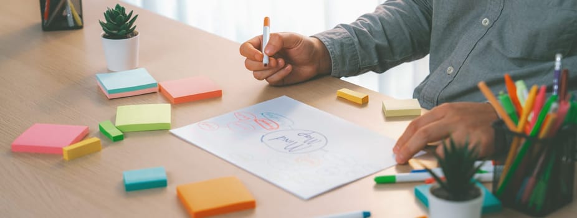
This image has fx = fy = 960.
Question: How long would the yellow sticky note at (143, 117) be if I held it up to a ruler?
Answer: Around 7.1 cm, longest side.

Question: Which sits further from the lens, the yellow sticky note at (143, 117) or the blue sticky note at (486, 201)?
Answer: That would be the yellow sticky note.

